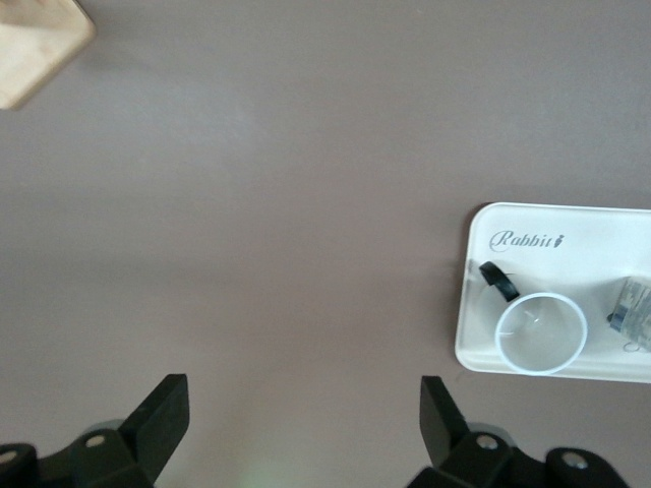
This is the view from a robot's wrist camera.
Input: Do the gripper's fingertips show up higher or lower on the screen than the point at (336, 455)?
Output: Higher
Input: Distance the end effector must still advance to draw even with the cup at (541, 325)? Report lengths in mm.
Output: 326 millimeters
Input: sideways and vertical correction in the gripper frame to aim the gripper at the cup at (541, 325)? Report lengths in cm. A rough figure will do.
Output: Right: 28 centimeters, down: 6 centimeters
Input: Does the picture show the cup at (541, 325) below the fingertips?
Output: No
